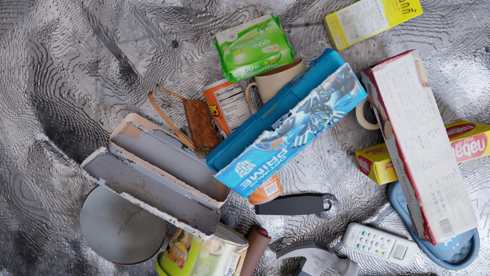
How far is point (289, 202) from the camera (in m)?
0.63
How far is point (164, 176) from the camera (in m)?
0.53
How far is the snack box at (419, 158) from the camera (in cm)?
51.1
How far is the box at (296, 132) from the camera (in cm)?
50.8
